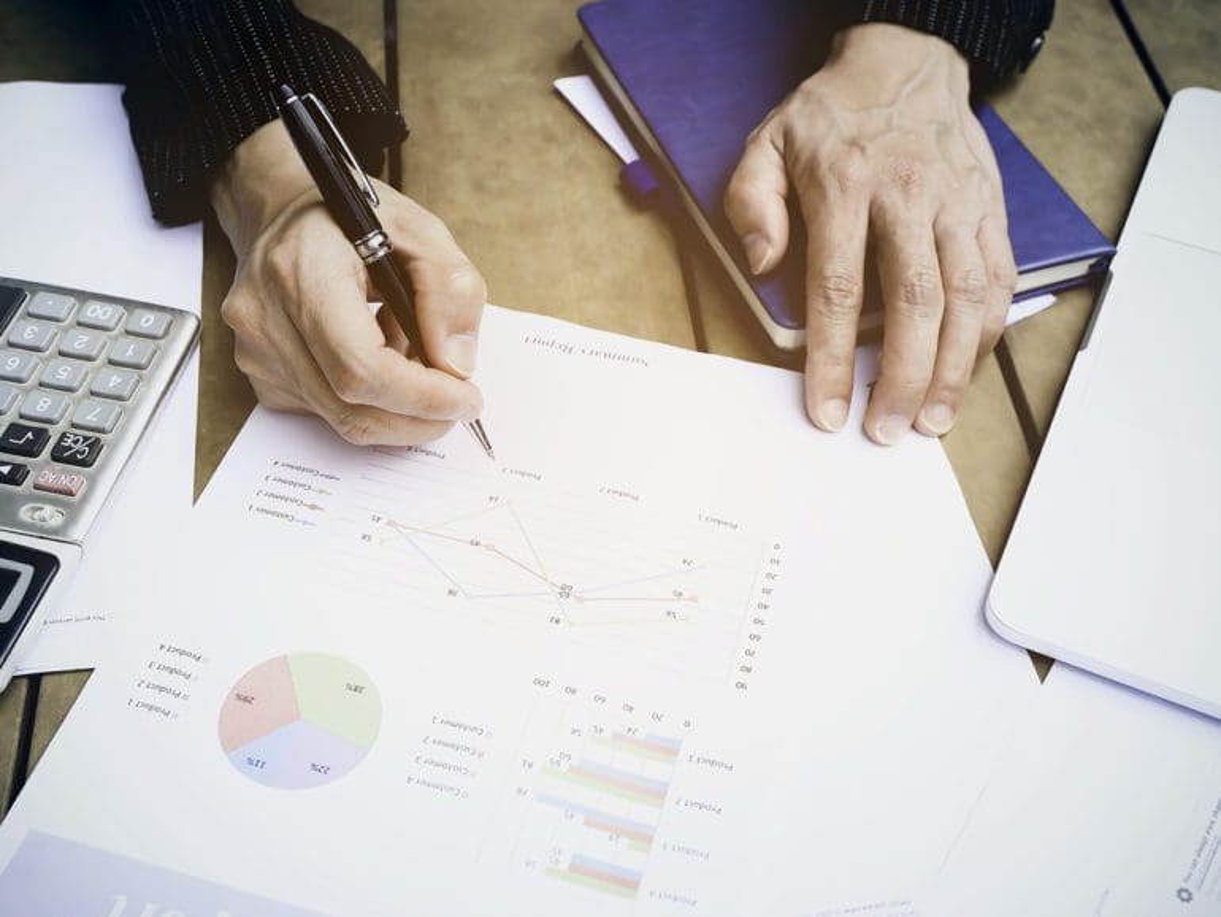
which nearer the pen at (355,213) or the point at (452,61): pen at (355,213)
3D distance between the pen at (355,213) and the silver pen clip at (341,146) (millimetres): 21
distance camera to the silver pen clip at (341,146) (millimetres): 404
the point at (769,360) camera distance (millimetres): 454
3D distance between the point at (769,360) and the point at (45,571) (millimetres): 241
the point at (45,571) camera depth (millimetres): 389
